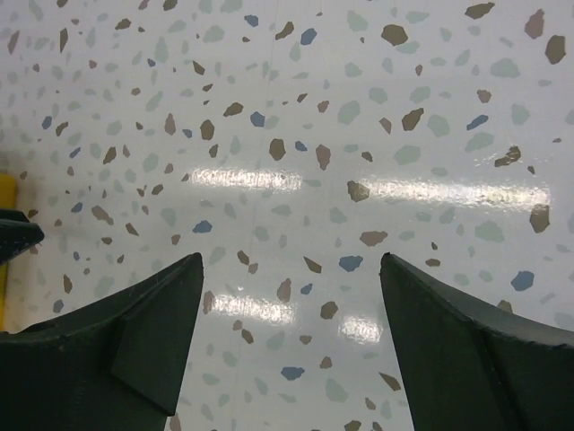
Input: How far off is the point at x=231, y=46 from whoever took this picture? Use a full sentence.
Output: The depth of the point at x=231, y=46 is 31.8 centimetres.
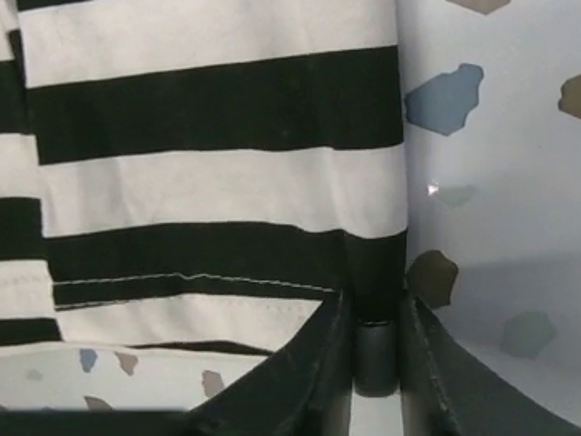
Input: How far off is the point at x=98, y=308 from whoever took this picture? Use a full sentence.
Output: The depth of the point at x=98, y=308 is 19.4 centimetres.
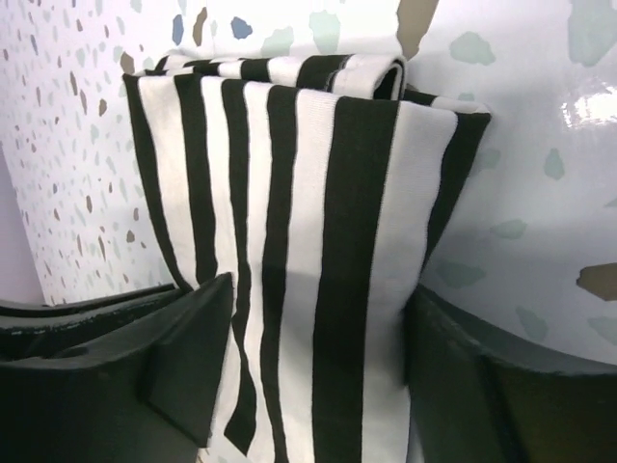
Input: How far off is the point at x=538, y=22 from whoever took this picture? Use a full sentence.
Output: The depth of the point at x=538, y=22 is 10.3 centimetres.
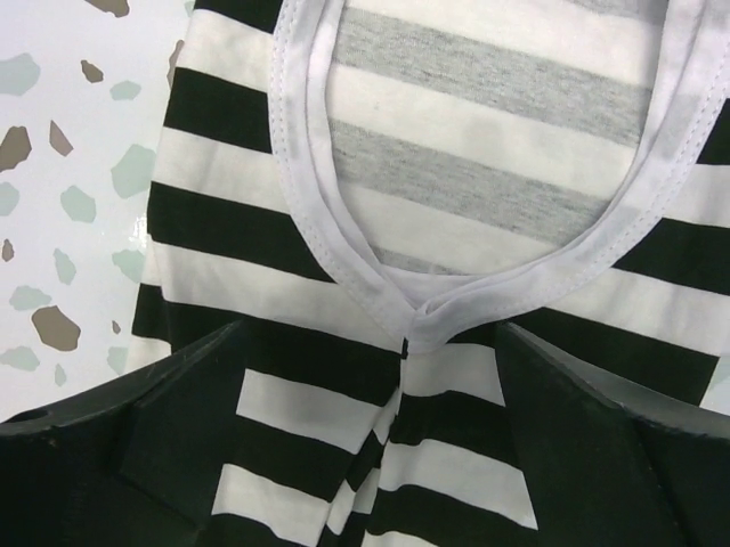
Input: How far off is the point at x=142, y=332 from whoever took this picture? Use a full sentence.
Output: The depth of the point at x=142, y=332 is 16.7 centimetres.
